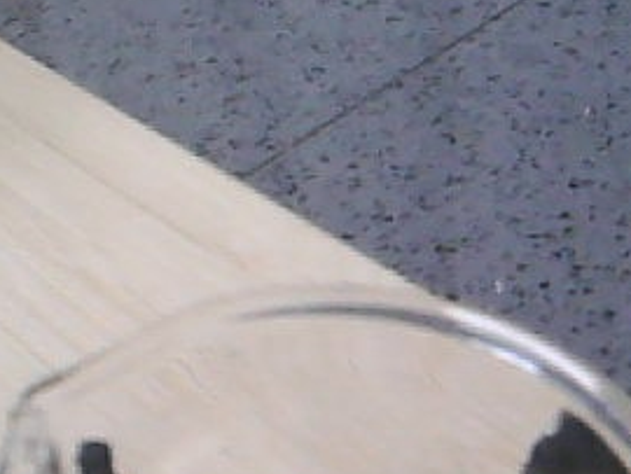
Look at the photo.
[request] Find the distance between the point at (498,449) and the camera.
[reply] The point at (498,449) sits about 9.6 cm away.
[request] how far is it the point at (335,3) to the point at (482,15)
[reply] About 4.0 cm apart.
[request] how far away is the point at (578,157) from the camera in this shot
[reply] I'd estimate 23.9 cm.
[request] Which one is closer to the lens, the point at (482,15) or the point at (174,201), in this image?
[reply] I'd say the point at (174,201).
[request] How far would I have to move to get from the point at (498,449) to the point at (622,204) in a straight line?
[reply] Around 14.0 cm.
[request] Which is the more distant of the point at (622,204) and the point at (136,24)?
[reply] The point at (136,24) is farther.
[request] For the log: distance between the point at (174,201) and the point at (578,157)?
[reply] About 8.7 cm, straight-line.
